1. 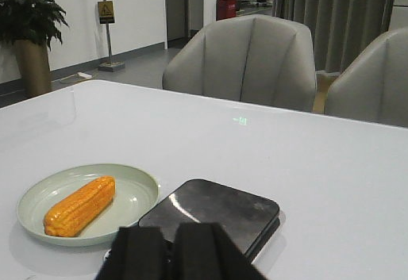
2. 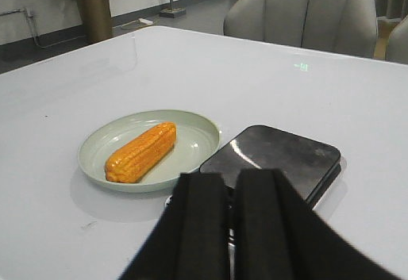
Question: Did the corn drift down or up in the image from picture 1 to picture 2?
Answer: up

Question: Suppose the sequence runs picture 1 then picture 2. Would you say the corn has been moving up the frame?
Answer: yes

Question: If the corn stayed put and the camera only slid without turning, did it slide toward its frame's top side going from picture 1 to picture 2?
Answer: no

